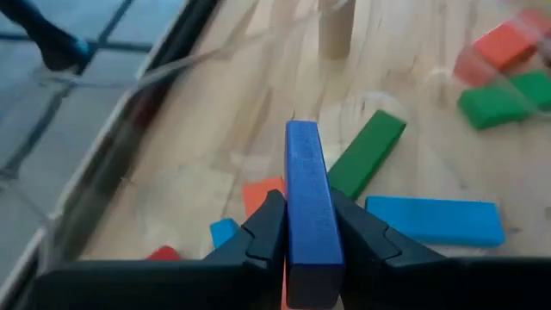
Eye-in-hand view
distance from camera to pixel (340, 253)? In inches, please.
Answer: approximately 2.8 inches
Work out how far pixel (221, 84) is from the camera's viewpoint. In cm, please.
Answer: approximately 26.4 centimeters
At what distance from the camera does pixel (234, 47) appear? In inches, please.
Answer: approximately 11.2 inches
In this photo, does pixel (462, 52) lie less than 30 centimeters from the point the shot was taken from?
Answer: yes
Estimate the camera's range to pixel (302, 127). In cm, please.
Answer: approximately 12.3 centimeters
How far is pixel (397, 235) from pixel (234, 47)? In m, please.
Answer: approximately 0.264 meters
